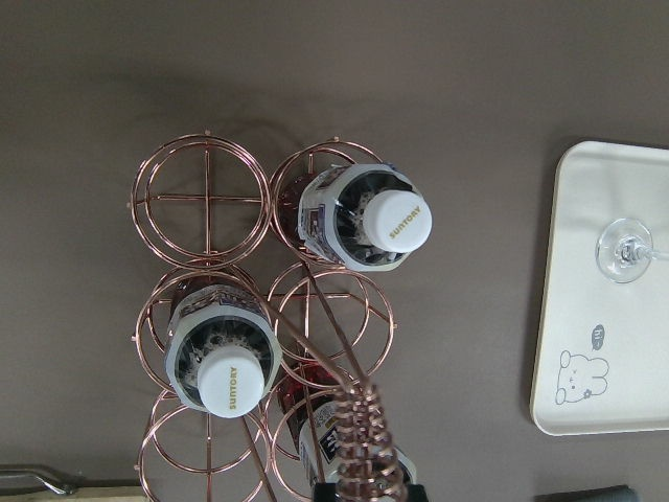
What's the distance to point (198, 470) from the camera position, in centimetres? Around 43.1 centimetres
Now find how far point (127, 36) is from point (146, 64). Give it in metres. Around 0.026 metres
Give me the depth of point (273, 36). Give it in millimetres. Around 416 millimetres
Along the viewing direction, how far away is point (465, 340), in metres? Around 0.486 metres
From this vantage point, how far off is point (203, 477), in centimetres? Around 44.5 centimetres
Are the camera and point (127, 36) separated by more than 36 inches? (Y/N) N
